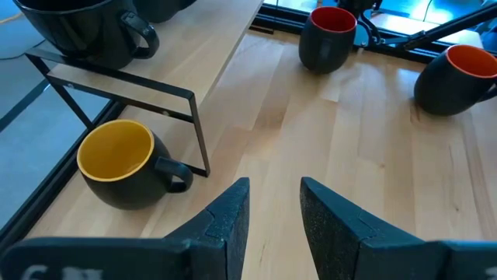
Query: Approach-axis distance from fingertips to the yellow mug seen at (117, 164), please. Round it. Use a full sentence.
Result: The gripper's remaining advance to be level with the yellow mug seen at (117, 164) is 0.21 m.
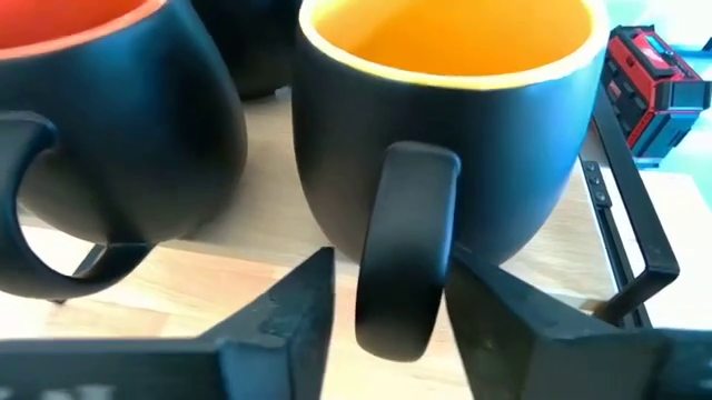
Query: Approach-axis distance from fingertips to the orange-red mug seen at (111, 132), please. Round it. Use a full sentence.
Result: The gripper's remaining advance to be level with the orange-red mug seen at (111, 132) is 0.03 m.
